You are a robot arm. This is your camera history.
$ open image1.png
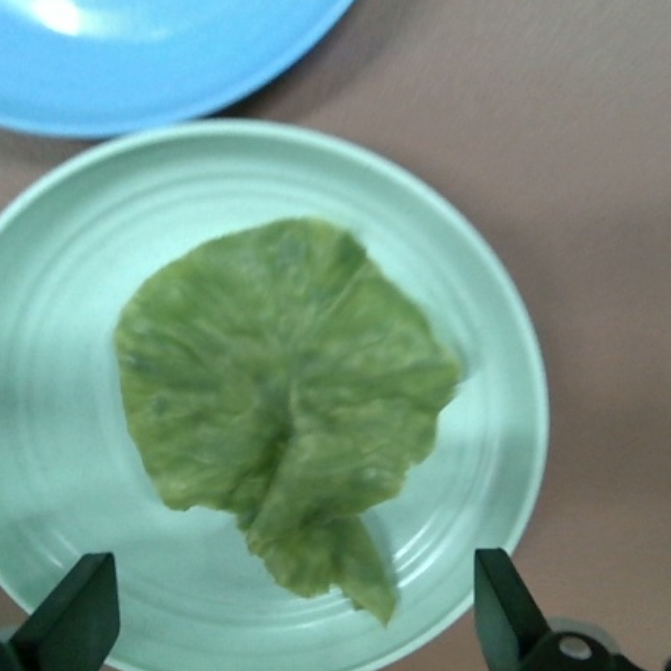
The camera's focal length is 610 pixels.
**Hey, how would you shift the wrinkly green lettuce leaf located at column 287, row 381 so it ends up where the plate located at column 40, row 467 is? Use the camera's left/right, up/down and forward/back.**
Left 8.7 centimeters; down 3.1 centimeters; forward 1.1 centimeters.

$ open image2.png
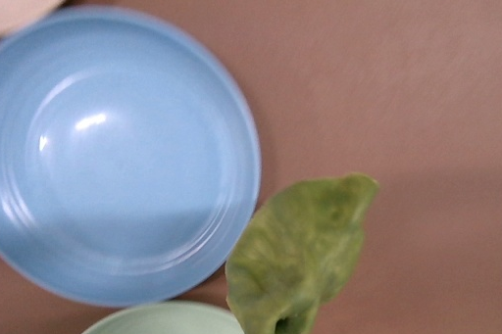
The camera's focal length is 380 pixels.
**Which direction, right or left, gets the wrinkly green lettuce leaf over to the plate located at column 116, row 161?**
Left.

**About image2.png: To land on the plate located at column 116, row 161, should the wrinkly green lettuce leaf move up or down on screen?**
Up.

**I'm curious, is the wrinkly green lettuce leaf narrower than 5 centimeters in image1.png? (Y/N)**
N.

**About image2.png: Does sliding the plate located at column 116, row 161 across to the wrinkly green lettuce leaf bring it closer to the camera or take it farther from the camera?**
Closer.

